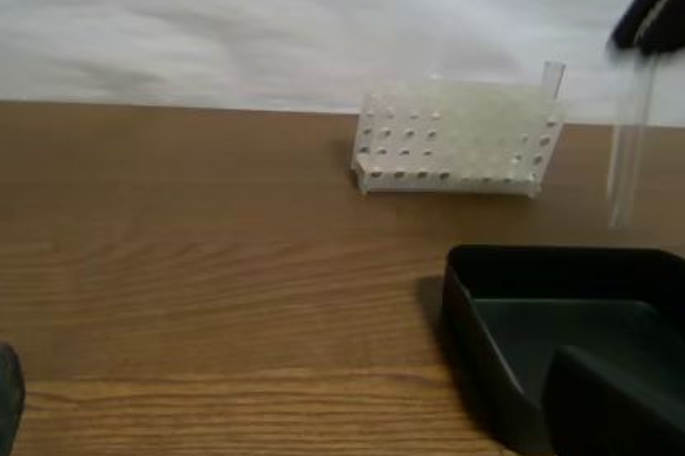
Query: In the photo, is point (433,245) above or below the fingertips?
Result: Above.
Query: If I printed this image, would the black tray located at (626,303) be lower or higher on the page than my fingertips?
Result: Higher.
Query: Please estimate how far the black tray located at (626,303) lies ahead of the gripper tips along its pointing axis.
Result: 25.2 cm.
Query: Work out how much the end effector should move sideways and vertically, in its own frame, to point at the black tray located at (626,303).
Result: 23.8 cm to the right and 17.9 cm down.
